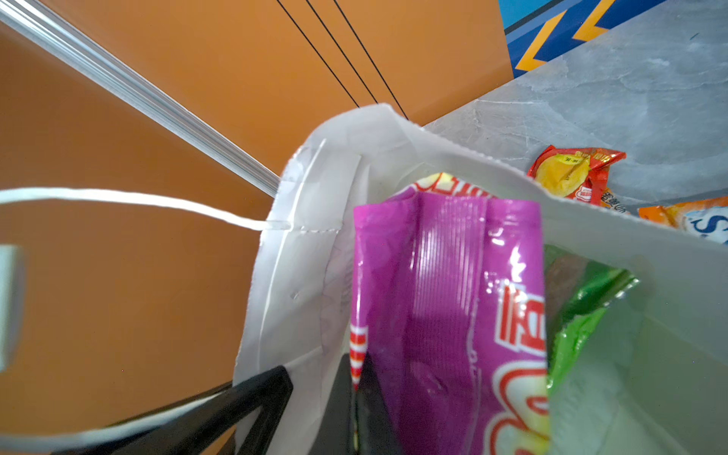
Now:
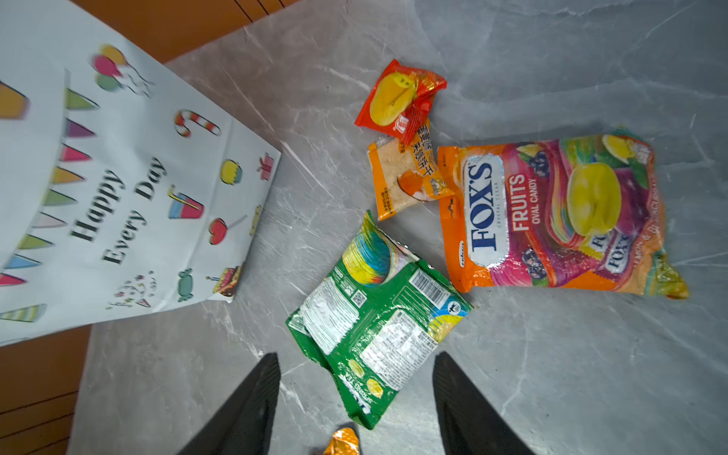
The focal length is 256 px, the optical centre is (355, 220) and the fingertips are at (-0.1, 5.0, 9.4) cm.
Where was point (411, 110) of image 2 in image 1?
[590, 181]
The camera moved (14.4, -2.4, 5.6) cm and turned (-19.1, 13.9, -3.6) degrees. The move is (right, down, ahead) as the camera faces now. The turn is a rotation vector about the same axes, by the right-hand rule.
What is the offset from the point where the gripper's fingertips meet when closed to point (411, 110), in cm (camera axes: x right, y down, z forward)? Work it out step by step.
Match in image 1: (590, 181)
Lens distortion: small
With the camera's turn undone = (590, 181) rotated by (19.1, -13.9, 3.6) degrees = (514, 113)
Shift in x = 514 − 411 = 103 px
Pixels from centre = 514 − 355 = 159 px
Depth = (focal length × move right − pixels from centre × move ahead) ÷ shift = (256 × 14.4 − 159 × 5.6) ÷ 103 = (3686.4 − 890.4) ÷ 103 = 2796 ÷ 103 = 27.1 cm
Right of the camera ≈ 6.0 cm
Down from the camera ≈ -11.0 cm
From the fingertips = (right, down, depth) − fingertips = (6.0, -11.0, 27.1) − (-0.1, 5.0, 9.4) = (6.1, -16.0, 17.7) cm
Between the fingers? no
